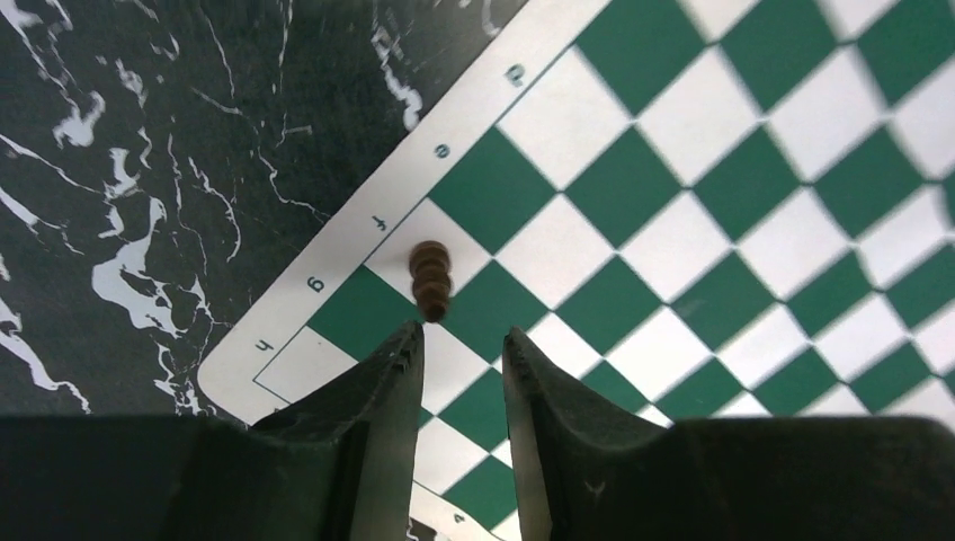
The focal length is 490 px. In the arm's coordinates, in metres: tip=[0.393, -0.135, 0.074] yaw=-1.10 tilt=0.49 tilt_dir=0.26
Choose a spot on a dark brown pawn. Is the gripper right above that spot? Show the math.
Dark brown pawn: pixel (429, 264)
Going straight down, the gripper lands at: (449, 274)
Offset right in the picture ≈ -0.008 m
Offset up in the picture ≈ 0.007 m
Picture right, in the arm's axes = (cos(yaw), sin(yaw)) = (cos(-1.10), sin(-1.10)) = (0.454, -0.891)
Picture up, in the arm's axes = (-sin(yaw), cos(yaw)) = (0.891, 0.454)
Move = offset right × picture right + offset up × picture up = -0.008 × (0.454, -0.891) + 0.007 × (0.891, 0.454) = (0.003, 0.010) m
Goal = tip + move = (0.393, -0.135) + (0.003, 0.010) = (0.396, -0.125) m
Length of the move = √(0.003² + 0.010²) = 0.010 m
Lined up (within 0.02 m)? 0.010 < 0.02, so yes
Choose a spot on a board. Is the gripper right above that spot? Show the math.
Board: pixel (675, 177)
Going straight down, the gripper lands at: (449, 274)
Offset right in the picture ≈ 0.090 m
Offset up in the picture ≈ 0.036 m
Picture right, in the arm's axes = (cos(yaw), sin(yaw)) = (cos(-1.10), sin(-1.10)) = (0.454, -0.891)
Picture up, in the arm's axes = (-sin(yaw), cos(yaw)) = (0.891, 0.454)
Move = offset right × picture right + offset up × picture up = 0.090 × (0.454, -0.891) + 0.036 × (0.891, 0.454) = (0.073, -0.064) m
Goal = tip + move = (0.393, -0.135) + (0.073, -0.064) = (0.466, -0.199) m
Length of the move = √(0.073² + (-0.064)²) = 0.097 m
Lined up (within 0.02 m)? 0.097 ≥ 0.02, so no
